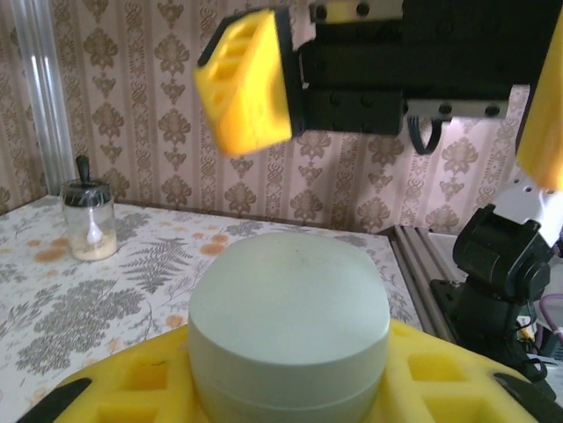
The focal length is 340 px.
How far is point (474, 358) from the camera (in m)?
0.067
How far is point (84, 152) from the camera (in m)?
0.732
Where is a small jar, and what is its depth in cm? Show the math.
Location: (88, 220)
Edge pixels: (82, 155), (93, 260)
Apparent size = sqrt((93 - 82)**2 + (260 - 155)**2) = 106 px
Actual size ~ 15.3 cm
Depth = focal length * actual size / apparent size = 340 * 15.3 / 106 = 49.1 cm
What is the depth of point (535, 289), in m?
0.349
